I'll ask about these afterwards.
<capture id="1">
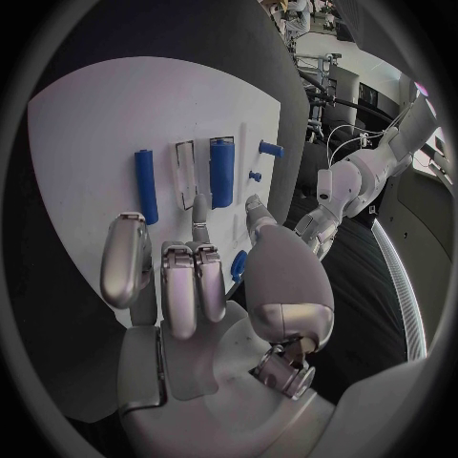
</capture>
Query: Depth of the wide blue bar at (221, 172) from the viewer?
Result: 12.9 cm
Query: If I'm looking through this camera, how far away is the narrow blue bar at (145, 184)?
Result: 8.7 cm
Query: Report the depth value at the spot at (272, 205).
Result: 40.7 cm
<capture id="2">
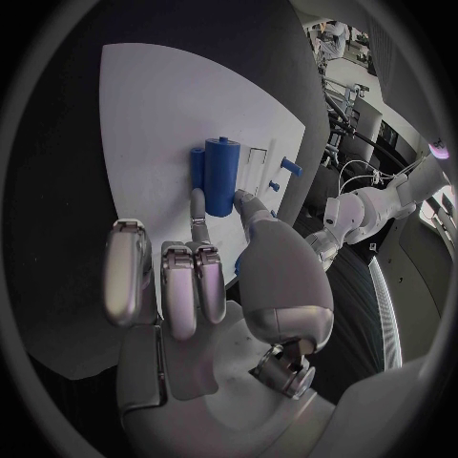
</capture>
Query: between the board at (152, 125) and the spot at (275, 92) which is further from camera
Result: The spot at (275, 92)
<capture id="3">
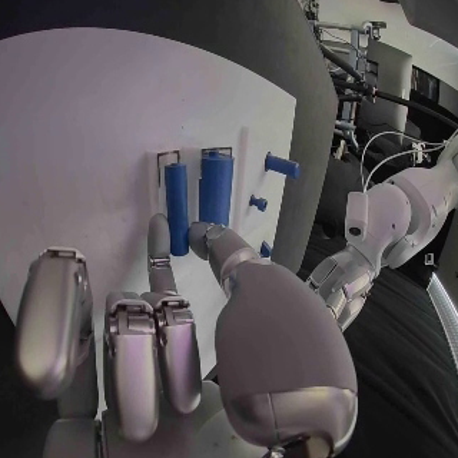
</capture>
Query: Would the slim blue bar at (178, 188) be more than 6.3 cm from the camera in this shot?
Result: Yes
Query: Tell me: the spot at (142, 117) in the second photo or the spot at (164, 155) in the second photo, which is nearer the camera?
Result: The spot at (142, 117) in the second photo
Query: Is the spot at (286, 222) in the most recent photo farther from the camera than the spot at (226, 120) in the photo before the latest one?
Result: Yes
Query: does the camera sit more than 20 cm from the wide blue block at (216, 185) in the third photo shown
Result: No
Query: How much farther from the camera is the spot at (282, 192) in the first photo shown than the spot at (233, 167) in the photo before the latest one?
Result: 36.1 cm
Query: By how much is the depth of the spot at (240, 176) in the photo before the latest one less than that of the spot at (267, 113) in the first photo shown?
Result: 2.7 cm
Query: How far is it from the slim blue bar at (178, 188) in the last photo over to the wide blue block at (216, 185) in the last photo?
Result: 3.4 cm
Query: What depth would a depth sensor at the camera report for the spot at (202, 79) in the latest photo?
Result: 14.4 cm
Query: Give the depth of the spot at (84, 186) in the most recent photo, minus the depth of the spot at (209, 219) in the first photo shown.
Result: -9.2 cm
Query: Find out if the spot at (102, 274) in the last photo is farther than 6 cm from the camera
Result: Yes
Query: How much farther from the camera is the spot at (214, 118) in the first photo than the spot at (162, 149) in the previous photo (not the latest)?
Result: 3.2 cm
